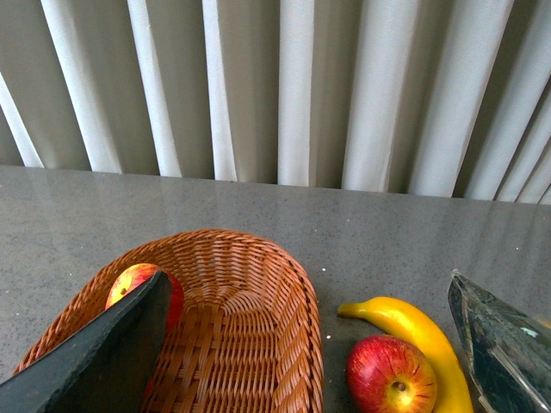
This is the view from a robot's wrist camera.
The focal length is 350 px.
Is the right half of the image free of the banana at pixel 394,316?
No.
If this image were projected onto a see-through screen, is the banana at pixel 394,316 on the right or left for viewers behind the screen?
Left.
